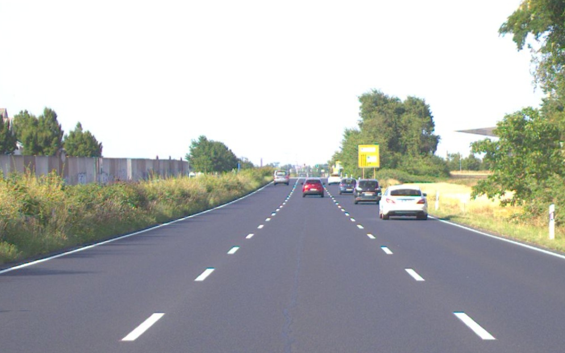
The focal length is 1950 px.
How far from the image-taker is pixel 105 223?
5246 centimetres

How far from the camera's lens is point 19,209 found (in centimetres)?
4069

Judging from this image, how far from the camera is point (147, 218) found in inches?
2553

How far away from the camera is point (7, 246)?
37.6 metres

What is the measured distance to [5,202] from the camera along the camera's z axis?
133ft

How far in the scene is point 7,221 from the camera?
39.7 metres

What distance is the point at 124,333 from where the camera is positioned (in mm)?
19585

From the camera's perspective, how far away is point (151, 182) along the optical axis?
248 ft
